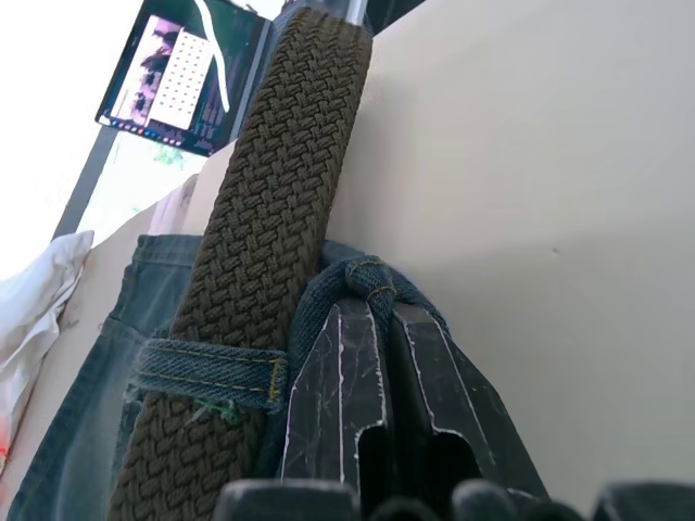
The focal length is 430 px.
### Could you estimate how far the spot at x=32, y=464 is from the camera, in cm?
around 33.9 centimeters

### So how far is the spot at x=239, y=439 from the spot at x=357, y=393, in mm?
around 51 millimeters

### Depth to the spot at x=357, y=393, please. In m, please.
around 0.061 meters

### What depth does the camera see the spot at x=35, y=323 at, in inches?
around 20.0 inches

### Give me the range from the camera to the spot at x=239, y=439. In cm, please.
around 9.9 centimeters

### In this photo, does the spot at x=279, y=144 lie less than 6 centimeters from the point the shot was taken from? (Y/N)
N

